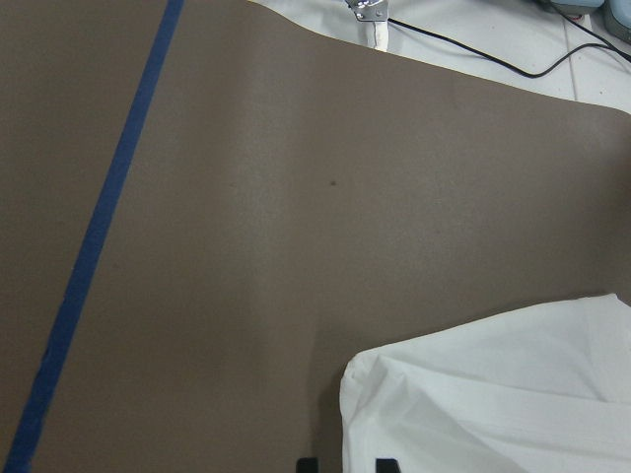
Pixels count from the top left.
The estimated depth of the spot at 135,377 from the camera is 8.4 inches.
A straight line from the spot at 317,399 to the spot at 135,377 would be 3.5 inches long.
Measured from the camera, the spot at 581,209 is 12.4 inches away.
In camera coordinates, the spot at 11,362 has a depth of 8.1 inches.
